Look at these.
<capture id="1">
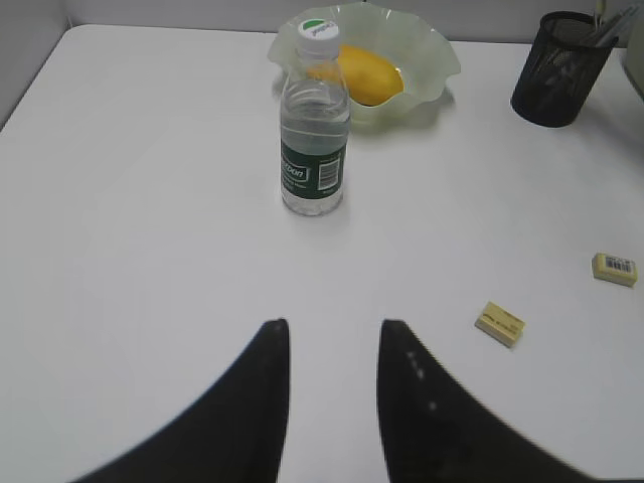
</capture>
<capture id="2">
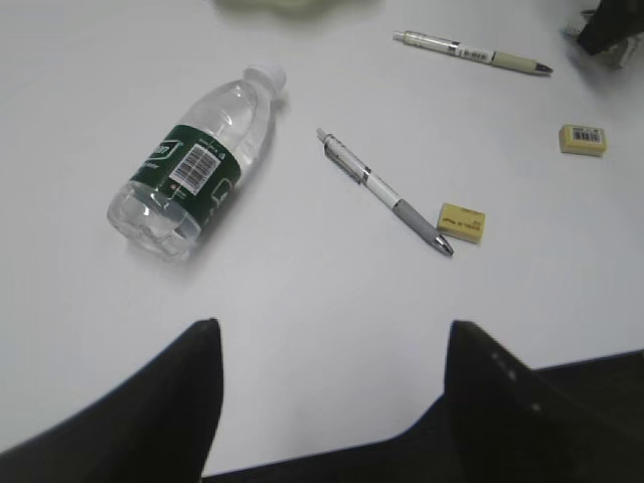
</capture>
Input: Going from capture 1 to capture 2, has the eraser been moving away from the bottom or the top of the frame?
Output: The bottom
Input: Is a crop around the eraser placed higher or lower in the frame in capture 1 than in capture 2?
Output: Lower
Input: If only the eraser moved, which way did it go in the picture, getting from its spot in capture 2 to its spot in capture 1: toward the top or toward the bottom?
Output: Toward the bottom
